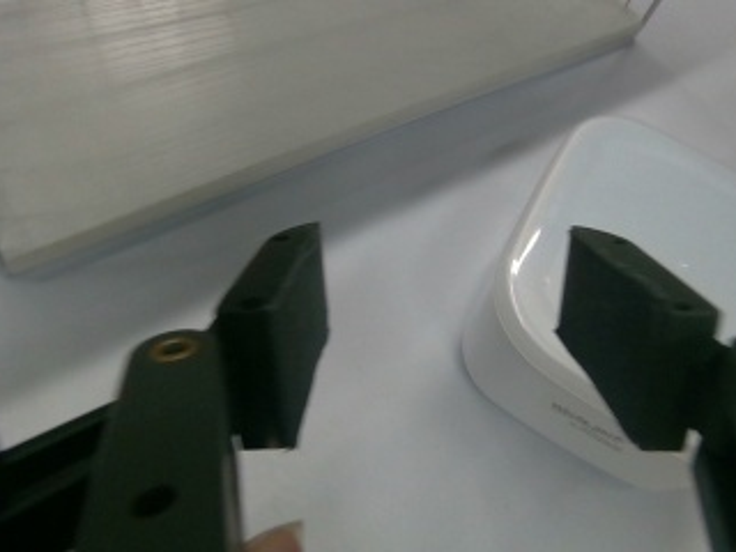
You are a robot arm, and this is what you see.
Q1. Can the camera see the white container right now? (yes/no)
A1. Yes.

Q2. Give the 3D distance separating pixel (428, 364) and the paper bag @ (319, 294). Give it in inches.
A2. No paper bag visible.

